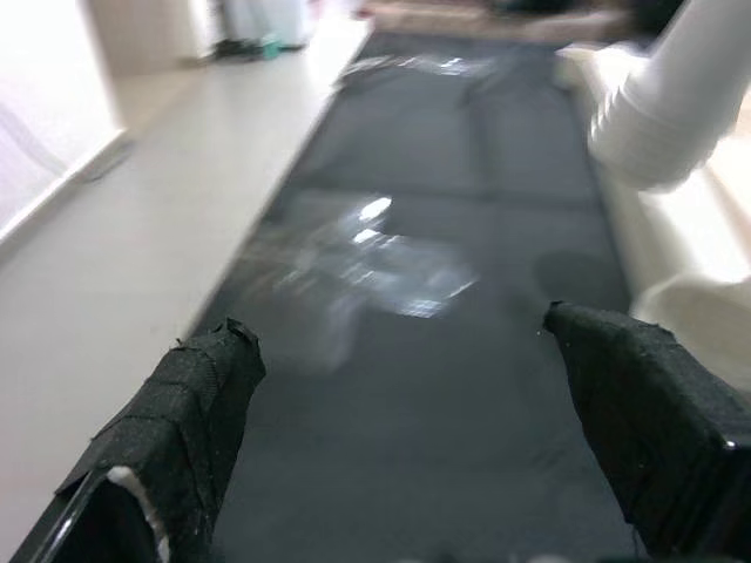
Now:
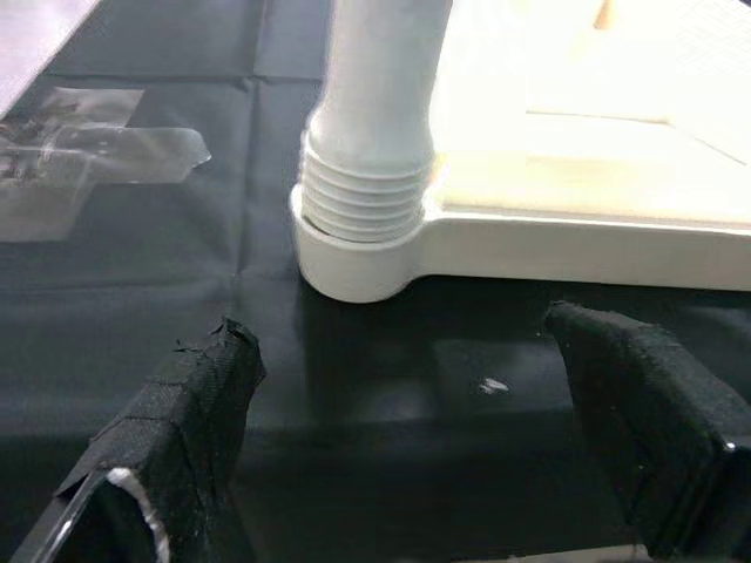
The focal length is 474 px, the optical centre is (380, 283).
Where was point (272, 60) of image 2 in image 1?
[511, 184]
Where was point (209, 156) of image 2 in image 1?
[469, 281]
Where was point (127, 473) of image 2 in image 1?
on the gripper
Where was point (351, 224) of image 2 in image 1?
hidden
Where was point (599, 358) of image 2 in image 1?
on the gripper
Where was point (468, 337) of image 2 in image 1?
out of view
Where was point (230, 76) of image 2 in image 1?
[474, 197]
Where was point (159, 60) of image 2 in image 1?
[403, 176]
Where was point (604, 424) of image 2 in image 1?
on the gripper
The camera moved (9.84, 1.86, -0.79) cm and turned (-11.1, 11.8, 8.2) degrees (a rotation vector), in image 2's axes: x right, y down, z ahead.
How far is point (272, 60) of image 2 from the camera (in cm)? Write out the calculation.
In image 1: (511, 184)
Lens distortion: small
With the camera's turn undone = (511, 184) rotated by (11.1, -11.8, -8.2) degrees = (393, 76)
Shift in x = 393 - 272 = 121 px
Pixels from centre = 393 - 380 = 13 px
Depth = (focal length × move right - pixels from centre × move ahead) / shift = (474 × 9.84 - 13 × (-0.79)) / 121 = (4664.16 - (-10.27)) / 121 = 4674.43 / 121 = 38.6 cm
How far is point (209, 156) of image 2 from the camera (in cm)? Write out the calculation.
In image 1: (469, 281)
Lens distortion: small
With the camera's turn undone = (469, 281) rotated by (11.1, -11.8, -8.2) degrees = (363, 183)
Shift in x = 363 - 209 = 154 px
Pixels from centre = 363 - 380 = -17 px
Depth = (focal length × move right - pixels from centre × move ahead) / shift = (474 × 9.84 - (-17) × (-0.79)) / 154 = (4664.16 - 13.43) / 154 = 4650.73 / 154 = 30.2 cm
